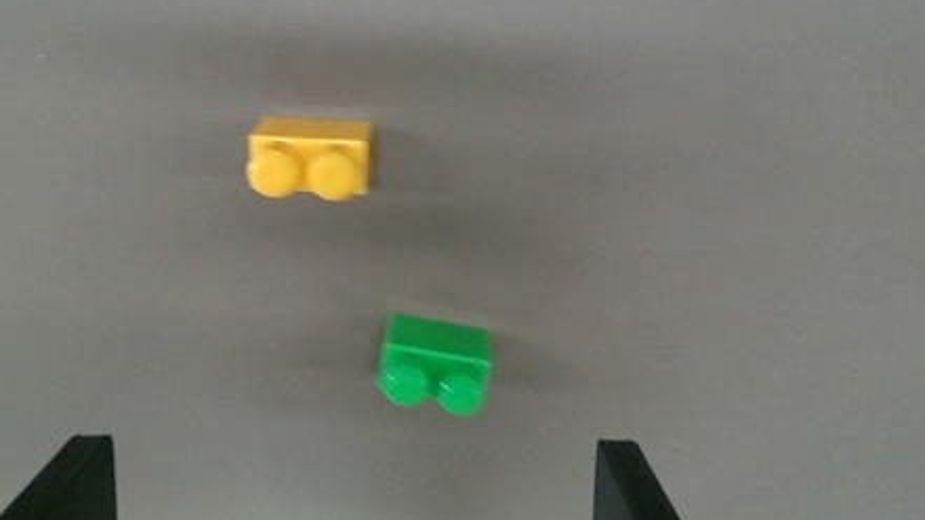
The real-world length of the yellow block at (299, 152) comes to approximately 2.5 in.
